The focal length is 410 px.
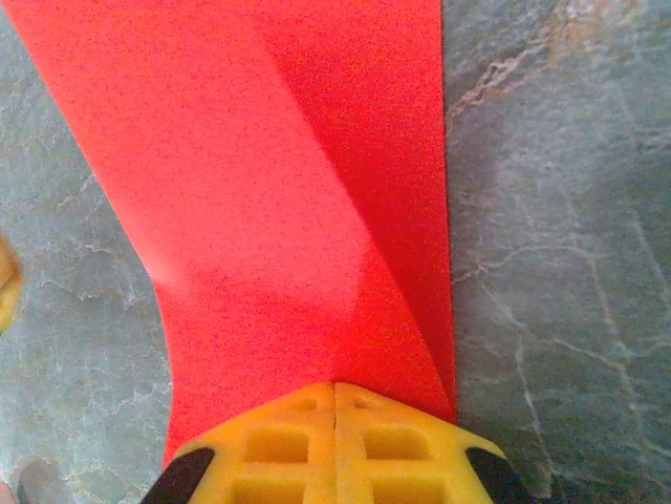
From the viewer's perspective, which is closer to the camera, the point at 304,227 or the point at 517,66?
the point at 517,66

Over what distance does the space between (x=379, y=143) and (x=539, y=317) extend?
0.041 m

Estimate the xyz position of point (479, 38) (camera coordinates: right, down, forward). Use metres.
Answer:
(0.023, -0.035, 0.067)

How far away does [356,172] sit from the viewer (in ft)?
0.265

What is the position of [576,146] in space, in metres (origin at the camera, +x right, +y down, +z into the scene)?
(0.035, -0.015, 0.061)

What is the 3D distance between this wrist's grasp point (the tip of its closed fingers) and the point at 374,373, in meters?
0.014

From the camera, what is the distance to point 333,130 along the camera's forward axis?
82 millimetres

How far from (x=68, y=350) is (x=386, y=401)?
0.178 m

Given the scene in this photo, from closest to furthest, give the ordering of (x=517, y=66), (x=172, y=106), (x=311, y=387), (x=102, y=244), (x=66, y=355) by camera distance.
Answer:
(x=517, y=66), (x=311, y=387), (x=172, y=106), (x=102, y=244), (x=66, y=355)

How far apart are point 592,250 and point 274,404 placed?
0.061 metres

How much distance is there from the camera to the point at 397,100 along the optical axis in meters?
0.074

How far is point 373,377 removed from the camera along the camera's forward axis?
0.085 m

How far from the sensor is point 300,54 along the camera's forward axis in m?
0.084

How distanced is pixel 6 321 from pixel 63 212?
7.8 centimetres

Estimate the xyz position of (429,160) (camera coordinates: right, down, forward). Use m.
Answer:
(0.016, -0.016, 0.073)

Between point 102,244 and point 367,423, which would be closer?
point 367,423

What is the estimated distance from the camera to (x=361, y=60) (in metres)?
0.077

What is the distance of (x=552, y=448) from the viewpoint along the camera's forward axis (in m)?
0.067

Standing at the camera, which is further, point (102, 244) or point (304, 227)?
point (102, 244)

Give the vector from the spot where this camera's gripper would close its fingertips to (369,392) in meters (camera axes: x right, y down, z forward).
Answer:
(0.006, -0.006, -0.010)

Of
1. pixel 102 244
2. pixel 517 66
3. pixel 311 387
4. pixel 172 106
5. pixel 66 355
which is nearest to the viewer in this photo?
pixel 517 66

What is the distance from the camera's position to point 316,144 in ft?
0.281

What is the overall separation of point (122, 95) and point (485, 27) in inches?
4.20

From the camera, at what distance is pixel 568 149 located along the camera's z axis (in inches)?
2.41

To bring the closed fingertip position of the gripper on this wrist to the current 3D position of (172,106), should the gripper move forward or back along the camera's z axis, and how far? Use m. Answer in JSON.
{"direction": "forward", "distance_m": 0.017}

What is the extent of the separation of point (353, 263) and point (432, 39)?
43mm

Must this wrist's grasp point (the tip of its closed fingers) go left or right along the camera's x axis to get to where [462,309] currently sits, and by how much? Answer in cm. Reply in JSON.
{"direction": "right", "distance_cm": 2.2}
